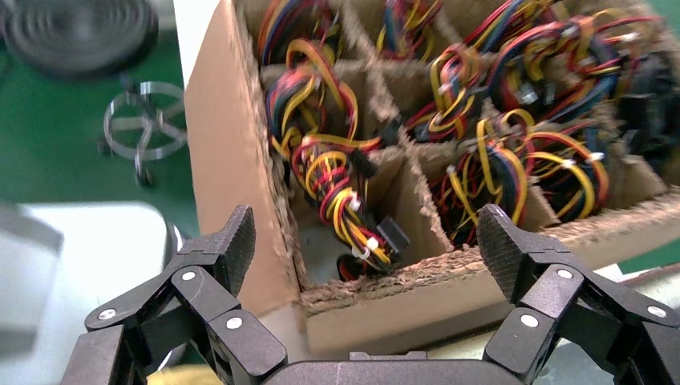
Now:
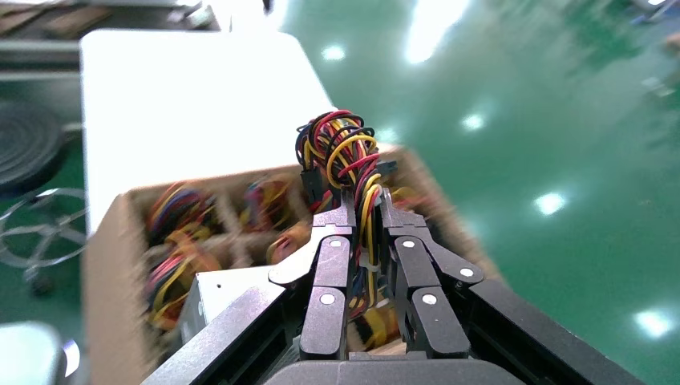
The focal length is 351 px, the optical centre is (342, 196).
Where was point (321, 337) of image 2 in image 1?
on the gripper
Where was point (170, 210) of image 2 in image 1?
[285, 22]
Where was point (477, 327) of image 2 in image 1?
on the gripper
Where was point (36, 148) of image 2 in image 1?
[127, 21]
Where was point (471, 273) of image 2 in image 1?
on the gripper
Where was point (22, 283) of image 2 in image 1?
[132, 173]
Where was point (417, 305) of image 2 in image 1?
on the gripper
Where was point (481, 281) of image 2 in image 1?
on the gripper
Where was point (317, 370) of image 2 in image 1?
on the gripper
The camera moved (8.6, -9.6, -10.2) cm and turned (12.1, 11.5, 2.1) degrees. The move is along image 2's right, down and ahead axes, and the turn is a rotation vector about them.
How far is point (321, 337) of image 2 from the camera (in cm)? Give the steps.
Same point in image 1: it moves with the camera, so can't triangulate
Estimated depth ~ 7.7 cm
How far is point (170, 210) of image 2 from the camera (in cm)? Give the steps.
Same point in image 1: (285, 22)
Lens distortion: small
Corrected for the turn = (285, 22) rotated by (-12.1, -11.5, -2.1) degrees = (212, 104)
Shift in y = 104 - 210 = -106 px
Pixels from centre = 104 - 196 = -92 px
Depth = (focal length * move down - pixels from centre * move ahead) / shift = (351 * (-9.6) - (-92) * (-10.2)) / (-106) = (-3369.6 - 938.4) / (-106) = -4308 / (-106) = 40.6 cm
